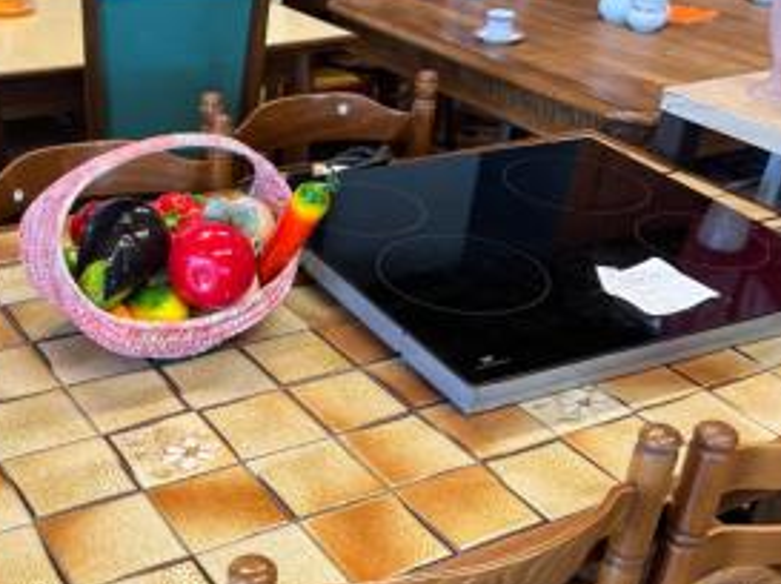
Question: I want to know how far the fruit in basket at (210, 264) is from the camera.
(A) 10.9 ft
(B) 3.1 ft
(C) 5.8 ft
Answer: (C) 5.8 ft

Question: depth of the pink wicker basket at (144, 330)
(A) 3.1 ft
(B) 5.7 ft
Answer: (B) 5.7 ft

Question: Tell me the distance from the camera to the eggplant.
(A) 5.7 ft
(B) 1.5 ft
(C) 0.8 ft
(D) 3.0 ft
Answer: (A) 5.7 ft

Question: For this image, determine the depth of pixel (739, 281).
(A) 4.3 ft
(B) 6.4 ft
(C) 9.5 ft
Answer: (B) 6.4 ft

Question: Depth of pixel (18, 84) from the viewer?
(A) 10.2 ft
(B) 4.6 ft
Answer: (A) 10.2 ft

